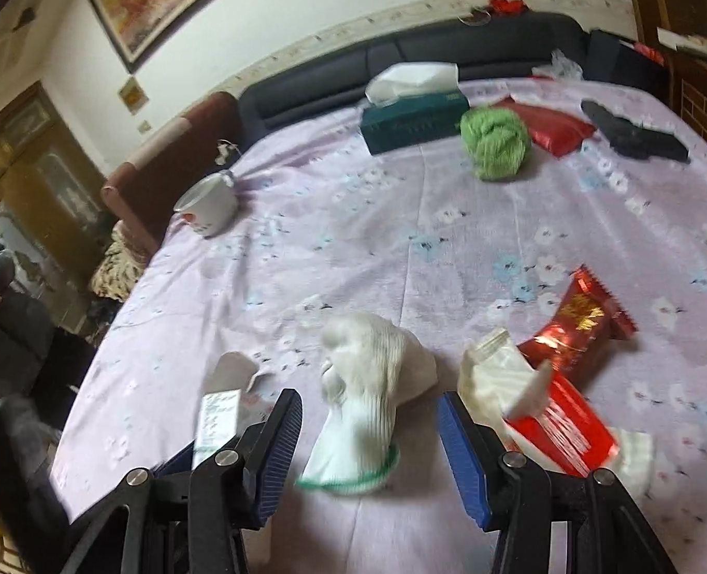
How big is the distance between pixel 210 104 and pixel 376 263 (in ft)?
6.211

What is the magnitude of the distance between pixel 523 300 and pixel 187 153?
178.0 centimetres

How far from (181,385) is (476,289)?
265mm

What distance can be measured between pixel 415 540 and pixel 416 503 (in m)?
0.021

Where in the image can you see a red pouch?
(545, 126)

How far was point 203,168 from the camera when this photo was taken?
60.94 inches

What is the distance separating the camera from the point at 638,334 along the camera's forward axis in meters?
0.135

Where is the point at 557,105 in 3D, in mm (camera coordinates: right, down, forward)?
(283, -268, 330)

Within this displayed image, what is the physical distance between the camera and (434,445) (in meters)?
0.151

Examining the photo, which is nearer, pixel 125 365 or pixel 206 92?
pixel 125 365

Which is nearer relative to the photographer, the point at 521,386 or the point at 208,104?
the point at 521,386

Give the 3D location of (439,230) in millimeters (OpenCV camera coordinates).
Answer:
(72, -48, 258)

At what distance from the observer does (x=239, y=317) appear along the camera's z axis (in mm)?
281

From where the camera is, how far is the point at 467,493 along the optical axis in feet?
0.228

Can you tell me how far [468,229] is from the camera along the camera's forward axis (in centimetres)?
24.7

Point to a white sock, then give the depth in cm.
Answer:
(369,377), 14.1 cm

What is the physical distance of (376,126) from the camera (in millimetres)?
369

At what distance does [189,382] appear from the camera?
25.2 centimetres

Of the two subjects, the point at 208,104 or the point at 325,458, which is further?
the point at 208,104

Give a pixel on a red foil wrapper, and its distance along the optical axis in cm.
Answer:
[581, 320], 13.2 cm
